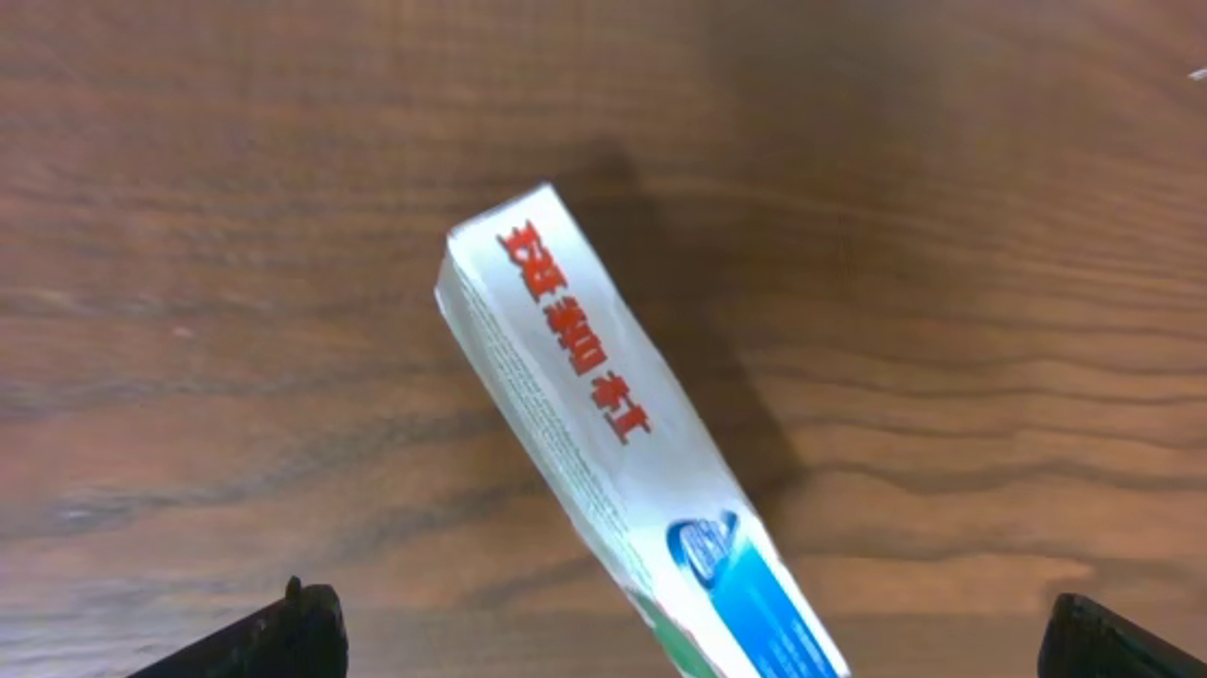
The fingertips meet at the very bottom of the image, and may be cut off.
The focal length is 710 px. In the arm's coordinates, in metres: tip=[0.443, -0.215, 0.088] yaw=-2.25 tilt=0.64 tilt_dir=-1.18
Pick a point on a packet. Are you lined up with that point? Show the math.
Packet: pixel (574, 371)
Spot straight below the gripper: (570, 565)
Offset right in the picture ≈ -0.009 m
Offset up in the picture ≈ 0.043 m
Picture right, in the arm's axes = (cos(yaw), sin(yaw)) = (cos(-2.25), sin(-2.25)) = (-0.628, -0.778)
Picture up, in the arm's axes = (-sin(yaw), cos(yaw)) = (0.778, -0.628)
Move = offset right * picture right + offset up * picture up = -0.009 * (-0.628, -0.778) + 0.043 * (0.778, -0.628) = (0.039, -0.020) m
Target = tip + move = (0.443, -0.215) + (0.039, -0.020) = (0.482, -0.235) m
Distance to move = sqrt(0.039^2 + (-0.020)^2) = 0.044 m
Lined up (within 0.02 m)? 0.044 >= 0.02, so no
